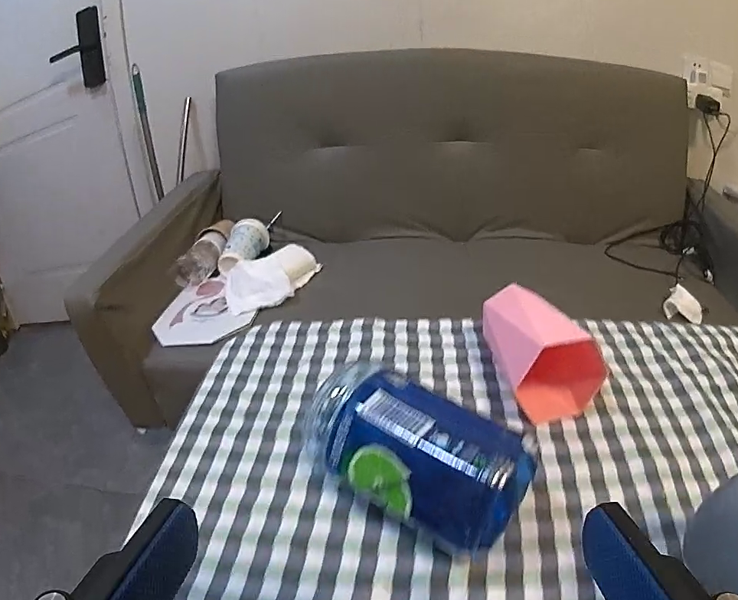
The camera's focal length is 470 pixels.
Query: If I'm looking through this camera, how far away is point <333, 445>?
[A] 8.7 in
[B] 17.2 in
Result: [A] 8.7 in
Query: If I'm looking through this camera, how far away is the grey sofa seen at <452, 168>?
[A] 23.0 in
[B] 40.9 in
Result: [B] 40.9 in
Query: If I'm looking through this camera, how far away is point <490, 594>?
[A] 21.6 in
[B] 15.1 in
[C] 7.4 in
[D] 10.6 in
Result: [C] 7.4 in
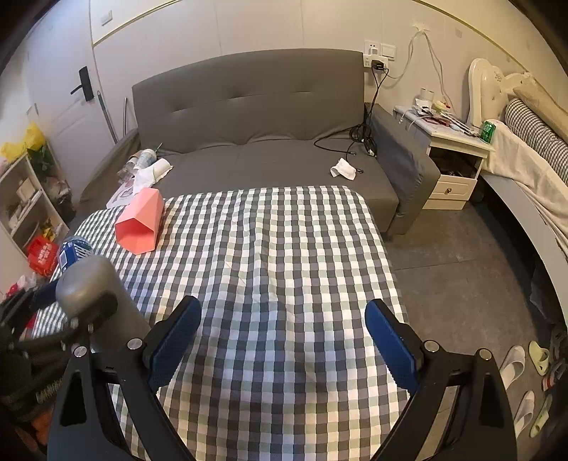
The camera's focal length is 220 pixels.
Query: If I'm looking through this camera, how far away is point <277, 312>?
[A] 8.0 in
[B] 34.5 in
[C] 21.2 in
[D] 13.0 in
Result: [A] 8.0 in
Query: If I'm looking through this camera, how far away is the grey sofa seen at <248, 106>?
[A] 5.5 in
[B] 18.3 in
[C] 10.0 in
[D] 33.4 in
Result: [D] 33.4 in
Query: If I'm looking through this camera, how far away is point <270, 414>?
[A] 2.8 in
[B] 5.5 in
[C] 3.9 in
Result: [B] 5.5 in
